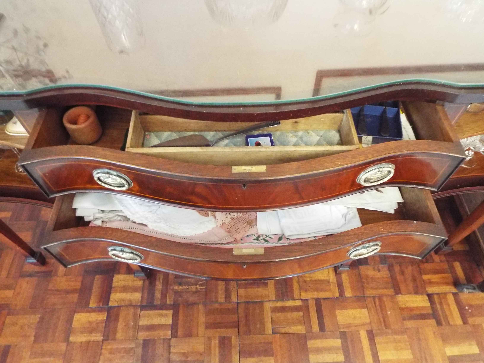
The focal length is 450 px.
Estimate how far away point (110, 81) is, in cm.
64.4
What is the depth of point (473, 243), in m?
1.08
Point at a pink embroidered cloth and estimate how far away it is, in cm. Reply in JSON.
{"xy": [211, 236], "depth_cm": 82.6}
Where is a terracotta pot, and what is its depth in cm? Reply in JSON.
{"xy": [82, 125], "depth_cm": 71.5}
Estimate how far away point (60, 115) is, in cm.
71.5
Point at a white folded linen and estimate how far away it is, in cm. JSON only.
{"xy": [143, 213], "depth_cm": 81.2}
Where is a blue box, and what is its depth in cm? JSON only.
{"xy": [376, 122], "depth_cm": 79.0}
